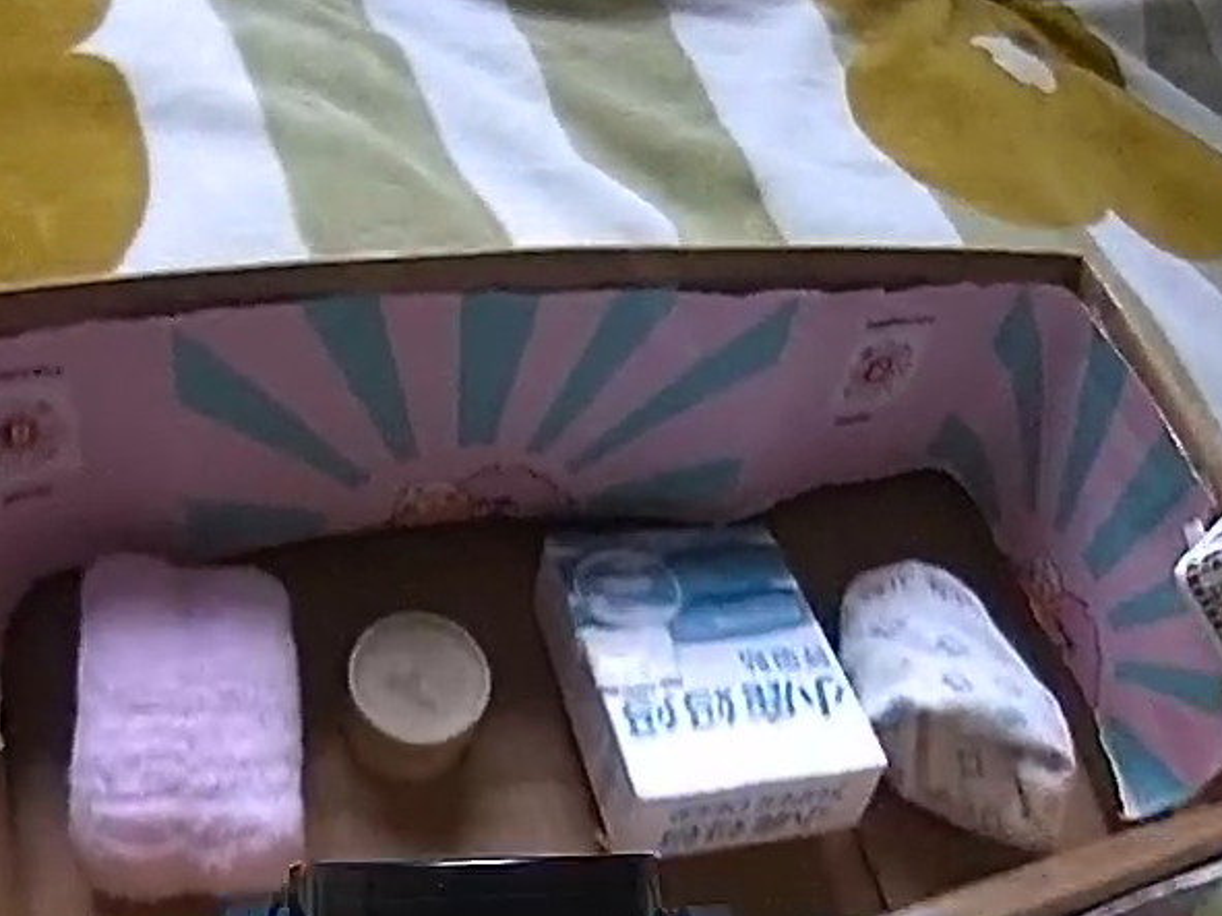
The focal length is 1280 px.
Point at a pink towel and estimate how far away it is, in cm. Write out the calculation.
Position in the image: (187, 757)
Opposite edges: (75, 727), (300, 727)
Size in the image = 300 - 75 = 225 px
True size ≈ 5.1 cm
Depth = focal length × true size / size in the image = 1280 × 5.1 / 225 = 29.0 cm
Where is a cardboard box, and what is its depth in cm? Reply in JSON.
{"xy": [381, 431], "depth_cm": 31.4}
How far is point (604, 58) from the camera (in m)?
0.531
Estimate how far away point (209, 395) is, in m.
0.284
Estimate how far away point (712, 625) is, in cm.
32.0
